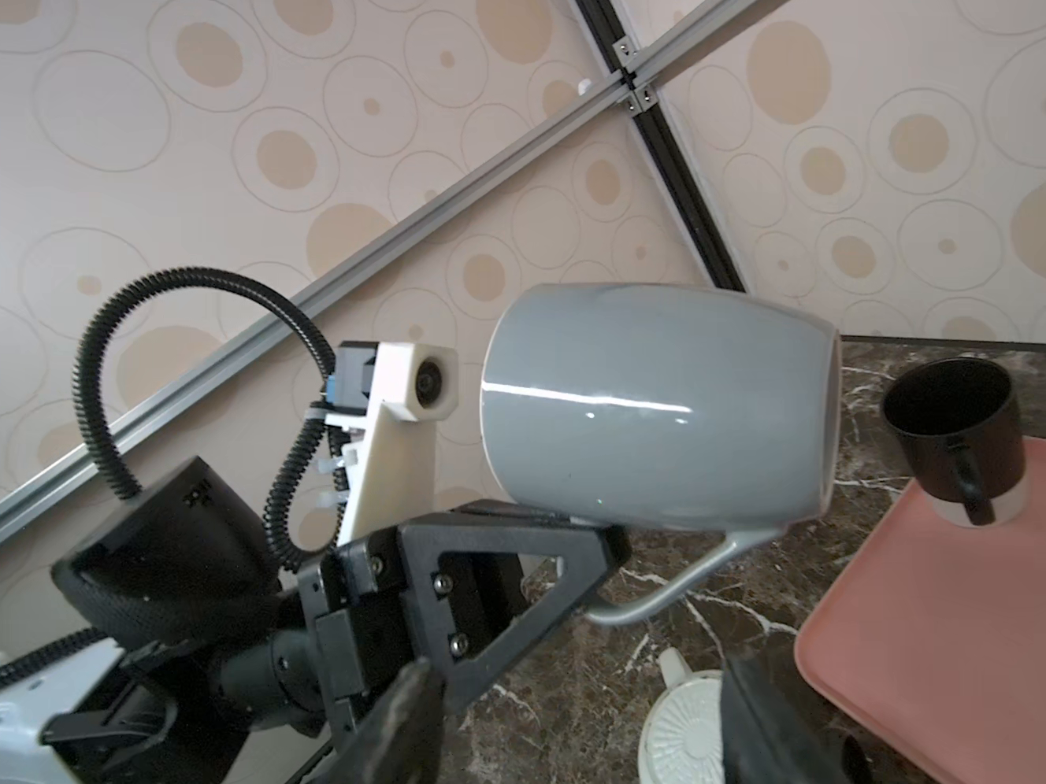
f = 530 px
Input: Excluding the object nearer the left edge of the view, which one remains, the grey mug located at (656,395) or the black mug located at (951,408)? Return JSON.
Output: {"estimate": "the black mug"}
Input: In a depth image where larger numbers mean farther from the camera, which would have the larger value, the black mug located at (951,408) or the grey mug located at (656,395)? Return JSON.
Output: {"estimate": "the black mug"}
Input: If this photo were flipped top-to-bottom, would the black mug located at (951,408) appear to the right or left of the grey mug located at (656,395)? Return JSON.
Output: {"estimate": "right"}
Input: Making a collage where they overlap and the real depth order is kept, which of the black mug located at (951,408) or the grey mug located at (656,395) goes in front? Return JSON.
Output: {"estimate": "the grey mug"}
